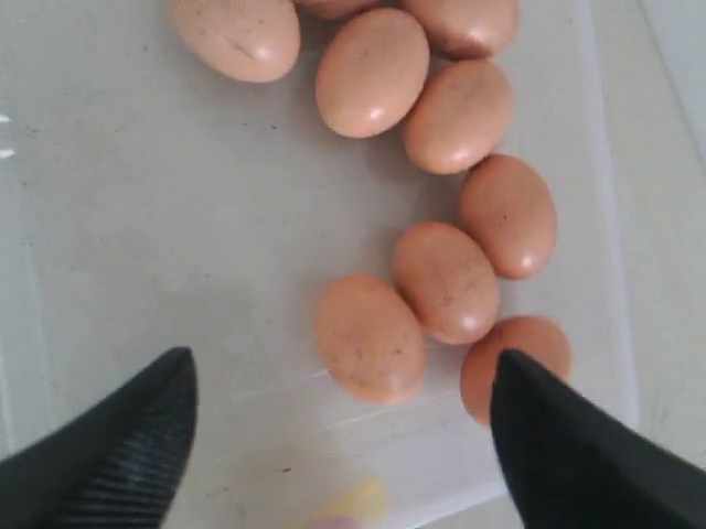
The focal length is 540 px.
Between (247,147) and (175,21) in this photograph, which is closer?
(175,21)

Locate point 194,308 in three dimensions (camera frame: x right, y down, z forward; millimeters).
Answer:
(-66, 28, 230)

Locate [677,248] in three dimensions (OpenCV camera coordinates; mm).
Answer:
(194, 4, 327)

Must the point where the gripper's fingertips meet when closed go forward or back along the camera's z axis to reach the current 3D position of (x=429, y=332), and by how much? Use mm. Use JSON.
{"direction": "forward", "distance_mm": 107}

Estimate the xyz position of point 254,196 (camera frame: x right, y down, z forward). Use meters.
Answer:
(-0.043, -0.020, 0.238)

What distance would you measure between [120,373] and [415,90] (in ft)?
0.536

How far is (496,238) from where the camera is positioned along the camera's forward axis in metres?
0.235

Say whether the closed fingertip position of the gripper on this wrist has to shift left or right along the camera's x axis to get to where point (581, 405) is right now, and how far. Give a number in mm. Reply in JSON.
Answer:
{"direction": "right", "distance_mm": 40}

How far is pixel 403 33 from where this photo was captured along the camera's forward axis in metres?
0.209

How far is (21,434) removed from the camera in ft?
0.683

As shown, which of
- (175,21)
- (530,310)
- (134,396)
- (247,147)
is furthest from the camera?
(530,310)

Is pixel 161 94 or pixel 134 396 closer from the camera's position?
pixel 134 396

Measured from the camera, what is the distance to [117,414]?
8.7cm

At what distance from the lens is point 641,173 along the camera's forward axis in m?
0.317

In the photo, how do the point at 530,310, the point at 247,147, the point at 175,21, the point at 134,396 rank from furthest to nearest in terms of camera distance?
the point at 530,310 > the point at 247,147 > the point at 175,21 > the point at 134,396

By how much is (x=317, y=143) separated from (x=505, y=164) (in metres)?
0.084

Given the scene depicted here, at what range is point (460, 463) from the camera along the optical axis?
27.5cm

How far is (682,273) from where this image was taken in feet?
1.076

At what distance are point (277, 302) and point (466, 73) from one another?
0.126 metres

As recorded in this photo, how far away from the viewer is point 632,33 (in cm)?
31.4

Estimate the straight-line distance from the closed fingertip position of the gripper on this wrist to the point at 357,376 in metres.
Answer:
0.092

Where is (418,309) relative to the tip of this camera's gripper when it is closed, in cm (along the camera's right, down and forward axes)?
(2.8, -0.4, 10.3)

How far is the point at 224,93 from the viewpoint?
0.234 m

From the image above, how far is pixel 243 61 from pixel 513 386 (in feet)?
0.485

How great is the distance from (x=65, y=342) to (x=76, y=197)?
56 millimetres

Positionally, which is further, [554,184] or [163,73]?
[554,184]

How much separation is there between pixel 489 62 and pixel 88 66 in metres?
0.162
